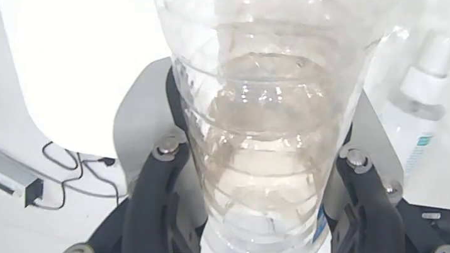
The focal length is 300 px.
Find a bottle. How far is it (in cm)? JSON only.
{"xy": [411, 114], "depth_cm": 19.7}
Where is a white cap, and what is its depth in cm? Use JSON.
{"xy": [425, 82], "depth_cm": 19.4}
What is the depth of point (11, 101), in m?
1.087
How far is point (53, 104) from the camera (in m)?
0.292
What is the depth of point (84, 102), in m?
0.283
